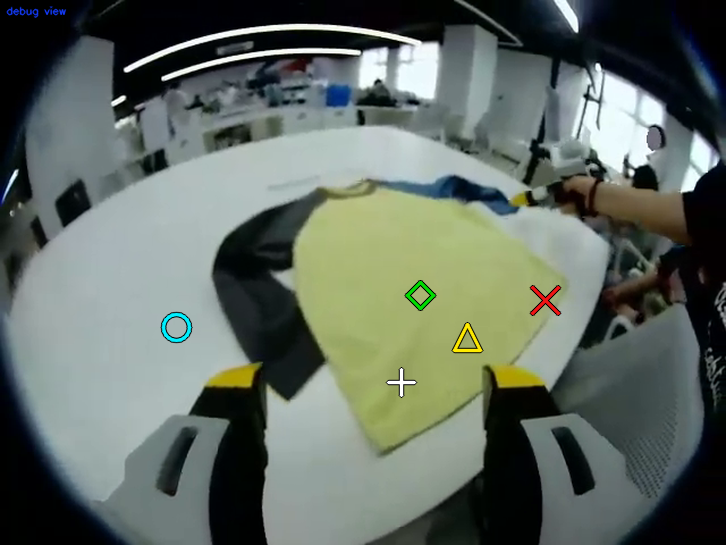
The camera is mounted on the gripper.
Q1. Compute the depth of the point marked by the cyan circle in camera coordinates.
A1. 20.7 centimeters

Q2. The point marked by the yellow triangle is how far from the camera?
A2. 22.9 centimeters

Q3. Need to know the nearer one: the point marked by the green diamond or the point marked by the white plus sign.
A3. the point marked by the white plus sign

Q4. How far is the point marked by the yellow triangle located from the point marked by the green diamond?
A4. 7.3 centimeters

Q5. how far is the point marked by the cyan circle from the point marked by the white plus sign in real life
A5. 25.7 centimeters

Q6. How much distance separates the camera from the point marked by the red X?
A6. 27.1 centimeters

